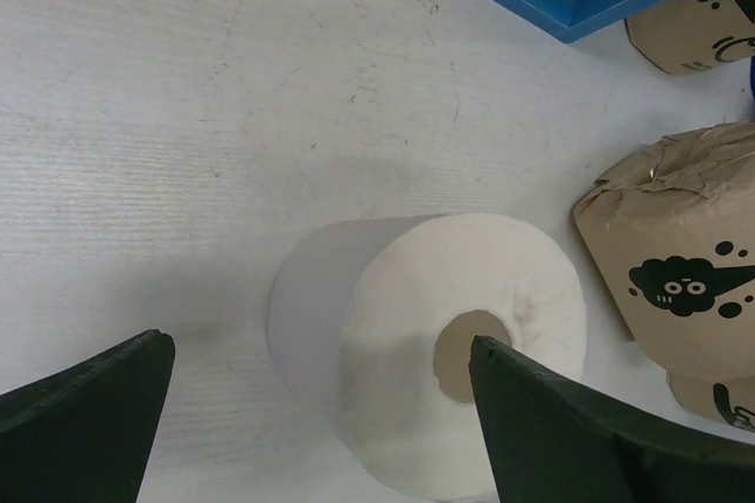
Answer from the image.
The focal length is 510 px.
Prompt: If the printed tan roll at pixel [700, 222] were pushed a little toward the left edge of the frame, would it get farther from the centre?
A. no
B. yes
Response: A

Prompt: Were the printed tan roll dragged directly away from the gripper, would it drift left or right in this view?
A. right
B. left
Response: A

